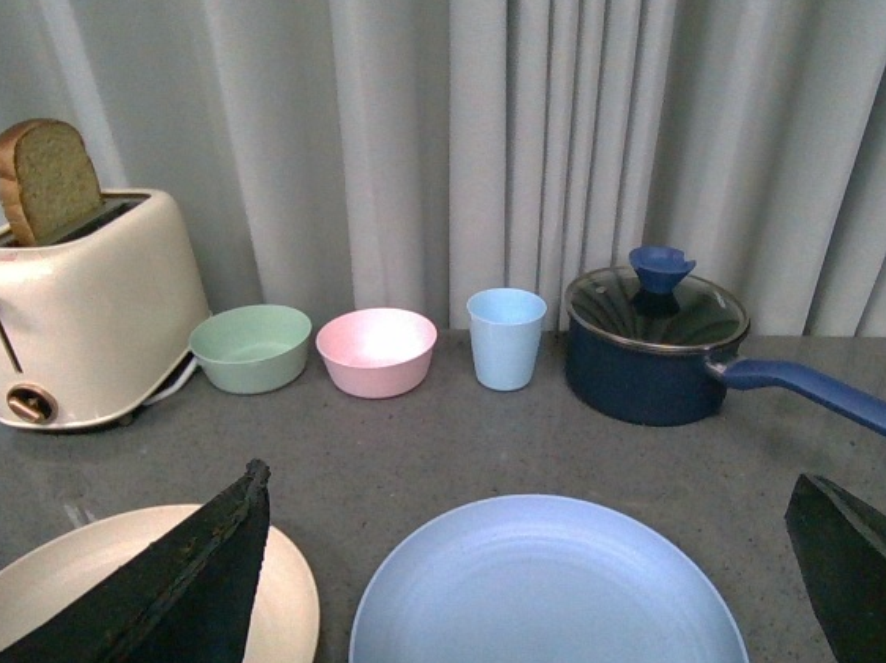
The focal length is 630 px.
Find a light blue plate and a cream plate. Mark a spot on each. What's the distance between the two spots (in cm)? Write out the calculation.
Light blue plate: pixel (550, 629), depth ≈ 38.5 cm
Cream plate: pixel (290, 618), depth ≈ 37.4 cm
Difference in the image plane ≈ 15.8 cm
Depth difference = 38.5 - 37.4 = 1.1 cm
Straight-line distance = √(difference in the image plane² + depth difference²) = √(15.8² + 1.1²) = 15.8 cm
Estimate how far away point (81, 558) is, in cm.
40.9
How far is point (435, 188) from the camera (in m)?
0.67
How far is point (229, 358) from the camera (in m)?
0.65
